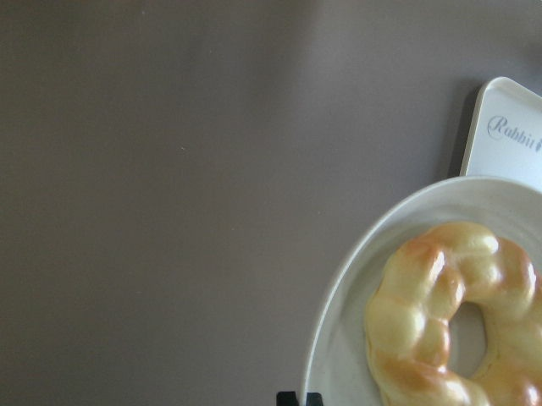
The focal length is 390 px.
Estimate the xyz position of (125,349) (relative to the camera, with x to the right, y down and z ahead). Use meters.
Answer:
(-0.087, 0.086, 0.235)

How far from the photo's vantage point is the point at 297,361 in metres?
0.275

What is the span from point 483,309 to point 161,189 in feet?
0.625

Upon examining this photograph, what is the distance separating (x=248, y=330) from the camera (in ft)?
0.865

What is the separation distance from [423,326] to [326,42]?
0.722 ft

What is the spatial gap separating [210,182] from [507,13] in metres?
0.343

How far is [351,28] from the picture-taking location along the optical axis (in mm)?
307

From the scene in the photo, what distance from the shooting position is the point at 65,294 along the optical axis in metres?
0.225

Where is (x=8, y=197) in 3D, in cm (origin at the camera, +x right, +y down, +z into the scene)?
(-14.6, -0.4, 21.7)

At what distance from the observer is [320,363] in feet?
0.593

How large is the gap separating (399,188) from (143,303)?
20.8 cm

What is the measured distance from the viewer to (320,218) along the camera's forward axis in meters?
0.288

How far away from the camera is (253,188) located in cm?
27.0

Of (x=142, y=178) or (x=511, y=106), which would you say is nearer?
(x=142, y=178)

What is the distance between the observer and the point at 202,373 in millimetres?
251

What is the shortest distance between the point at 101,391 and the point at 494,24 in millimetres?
443

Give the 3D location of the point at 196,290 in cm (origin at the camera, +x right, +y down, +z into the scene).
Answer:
(-4.8, 5.5, 25.2)

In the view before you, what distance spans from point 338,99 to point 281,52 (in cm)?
5.5

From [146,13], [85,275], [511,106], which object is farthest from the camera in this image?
[511,106]

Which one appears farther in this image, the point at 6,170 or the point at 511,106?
the point at 511,106

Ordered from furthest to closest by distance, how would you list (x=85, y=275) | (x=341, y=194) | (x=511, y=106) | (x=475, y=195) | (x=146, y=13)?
1. (x=511, y=106)
2. (x=341, y=194)
3. (x=146, y=13)
4. (x=85, y=275)
5. (x=475, y=195)

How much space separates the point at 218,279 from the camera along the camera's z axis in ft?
0.847

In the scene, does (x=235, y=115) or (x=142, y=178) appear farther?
(x=235, y=115)
